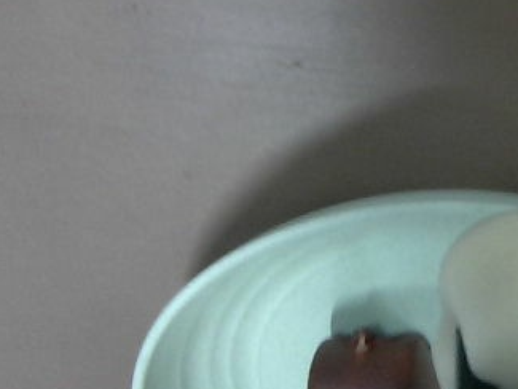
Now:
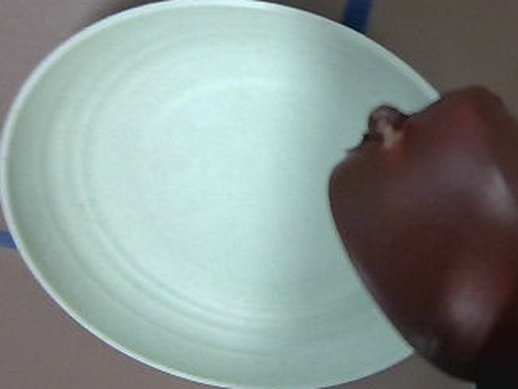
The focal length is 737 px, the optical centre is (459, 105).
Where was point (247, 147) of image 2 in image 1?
hidden
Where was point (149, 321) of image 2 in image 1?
out of view
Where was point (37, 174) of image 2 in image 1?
out of view
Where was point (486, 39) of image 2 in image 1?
out of view
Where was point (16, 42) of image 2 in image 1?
[130, 246]
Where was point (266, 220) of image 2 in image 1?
out of view
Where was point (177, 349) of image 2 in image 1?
out of view
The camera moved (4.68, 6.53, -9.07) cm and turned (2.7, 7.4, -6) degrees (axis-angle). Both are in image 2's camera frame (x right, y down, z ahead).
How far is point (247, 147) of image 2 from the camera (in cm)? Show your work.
Same point in image 1: hidden, so can't triangulate
Depth: about 31.4 cm
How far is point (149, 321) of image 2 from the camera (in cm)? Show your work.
Same point in image 1: out of view, so can't triangulate
Depth: about 34.4 cm
